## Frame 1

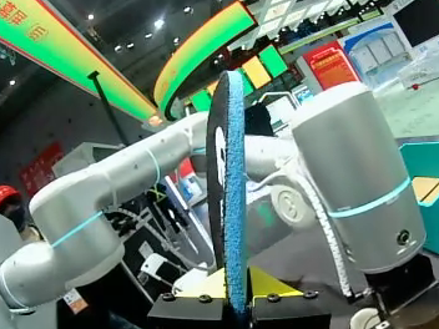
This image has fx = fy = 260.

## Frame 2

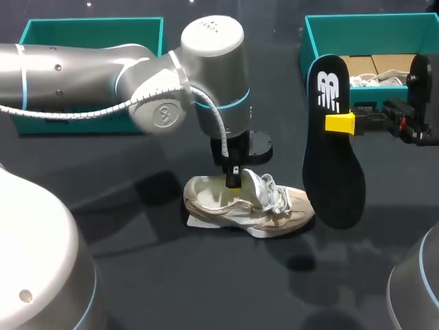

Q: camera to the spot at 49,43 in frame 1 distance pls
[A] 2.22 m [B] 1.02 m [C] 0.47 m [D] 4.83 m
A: D
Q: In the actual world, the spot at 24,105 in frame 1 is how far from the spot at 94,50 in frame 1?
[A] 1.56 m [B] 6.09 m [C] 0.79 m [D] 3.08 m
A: D
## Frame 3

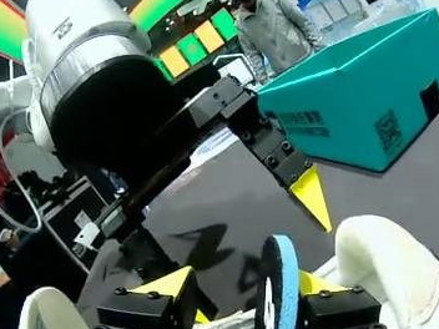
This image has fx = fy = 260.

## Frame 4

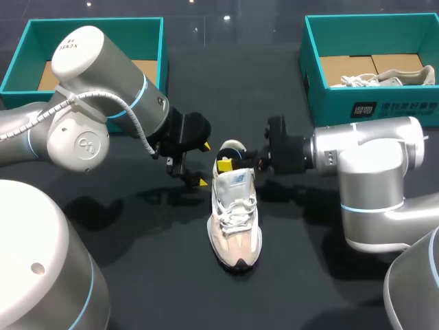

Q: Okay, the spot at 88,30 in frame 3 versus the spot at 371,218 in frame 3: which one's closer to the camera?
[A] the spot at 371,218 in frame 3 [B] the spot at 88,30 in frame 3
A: A
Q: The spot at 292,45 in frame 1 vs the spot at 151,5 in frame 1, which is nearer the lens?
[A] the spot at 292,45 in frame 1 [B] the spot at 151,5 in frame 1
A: B
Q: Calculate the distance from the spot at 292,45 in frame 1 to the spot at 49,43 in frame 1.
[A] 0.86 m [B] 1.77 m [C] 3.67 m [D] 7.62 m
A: D
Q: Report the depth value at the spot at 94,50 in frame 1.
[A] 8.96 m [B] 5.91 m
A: B
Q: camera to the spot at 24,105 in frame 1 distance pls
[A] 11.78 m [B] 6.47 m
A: B
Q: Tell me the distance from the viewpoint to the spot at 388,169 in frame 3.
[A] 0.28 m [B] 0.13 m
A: A
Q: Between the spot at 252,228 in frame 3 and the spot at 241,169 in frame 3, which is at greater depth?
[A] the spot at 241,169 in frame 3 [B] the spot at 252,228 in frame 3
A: A
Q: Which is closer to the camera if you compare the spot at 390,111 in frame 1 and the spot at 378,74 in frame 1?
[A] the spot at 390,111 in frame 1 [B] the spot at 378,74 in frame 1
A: A
